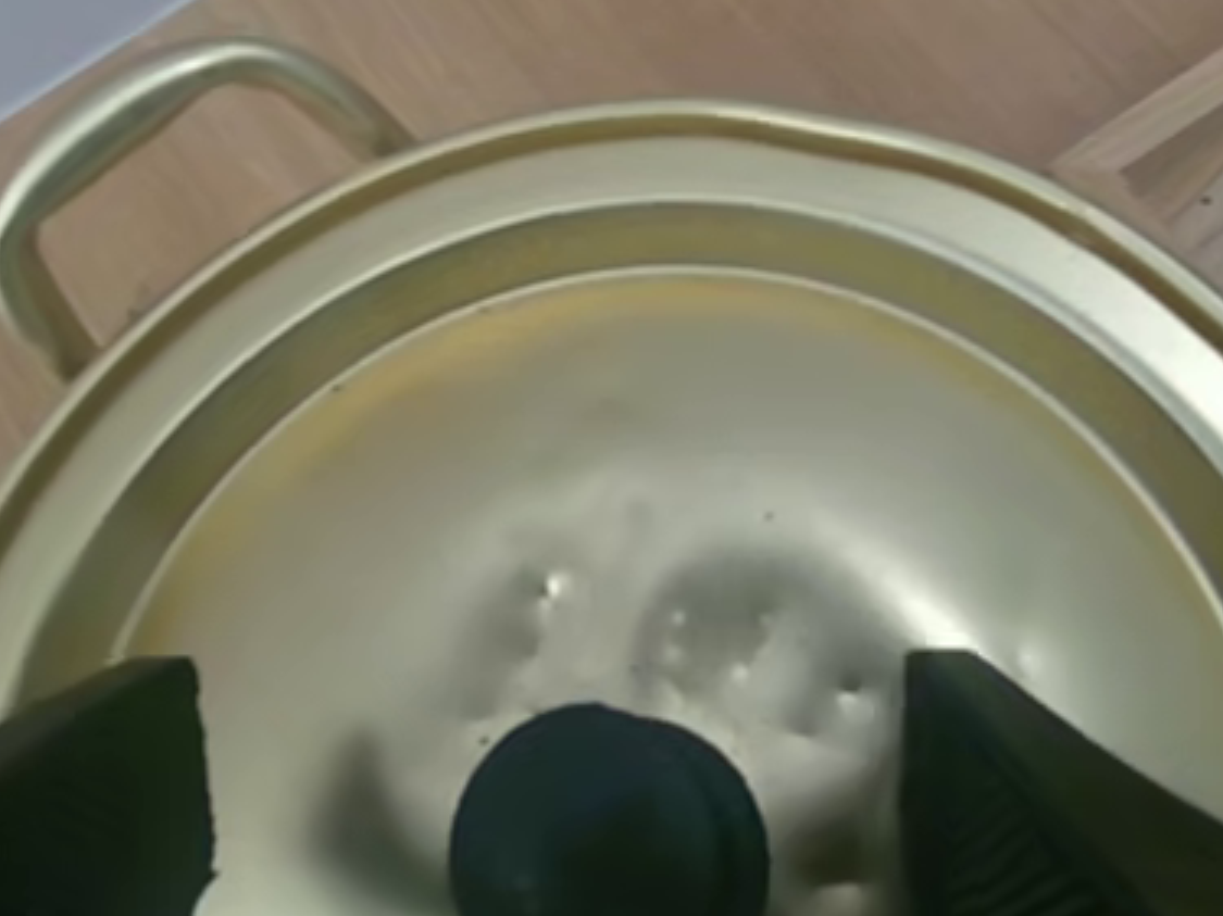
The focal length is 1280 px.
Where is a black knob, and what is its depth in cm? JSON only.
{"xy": [611, 862], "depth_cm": 10.5}
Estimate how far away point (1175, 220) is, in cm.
21.3
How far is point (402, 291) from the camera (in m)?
0.150
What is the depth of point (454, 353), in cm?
14.9
